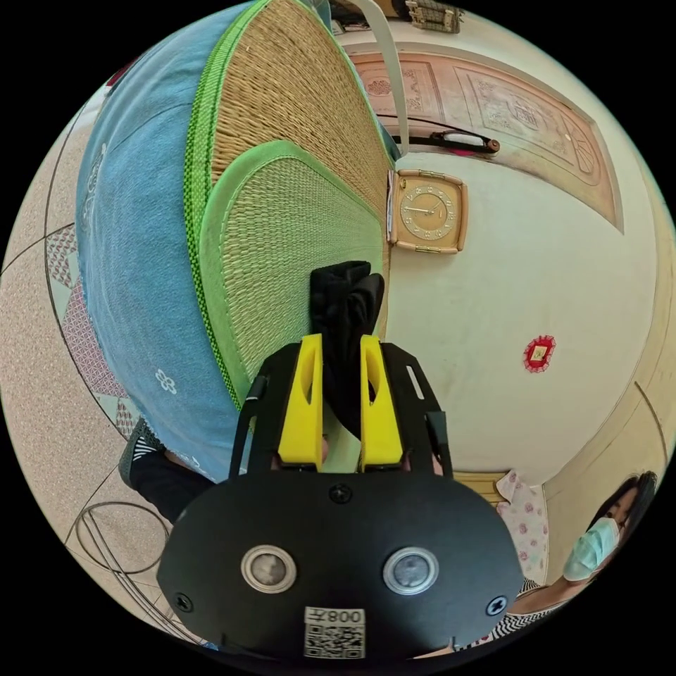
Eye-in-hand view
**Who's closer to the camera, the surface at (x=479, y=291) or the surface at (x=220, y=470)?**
the surface at (x=220, y=470)

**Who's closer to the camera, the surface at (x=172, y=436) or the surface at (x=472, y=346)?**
the surface at (x=172, y=436)

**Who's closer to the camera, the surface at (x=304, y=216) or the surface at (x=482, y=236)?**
the surface at (x=304, y=216)

